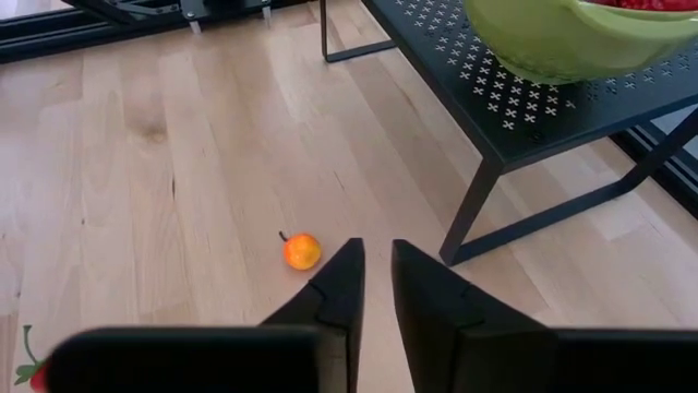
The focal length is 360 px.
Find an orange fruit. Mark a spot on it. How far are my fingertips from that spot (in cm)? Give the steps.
Where the fingertips would meet: pixel (381, 255), depth ~ 10.9 cm
Orange fruit: pixel (302, 251), depth ~ 30.3 cm
Ahead = object depth - fingertip depth = 30.3 - 10.9 = 19.4 cm
Right of the fingertips ~ -4.9 cm
Down from the fingertips ~ 3.0 cm
Distance = sqrt(ahead**2 + right**2 + down**2) = sqrt(19.4**2 + (-4.9)**2 + 3.0**2) = 20.2 cm
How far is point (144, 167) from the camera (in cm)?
38.2
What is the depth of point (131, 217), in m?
0.347
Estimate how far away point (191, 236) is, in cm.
33.8
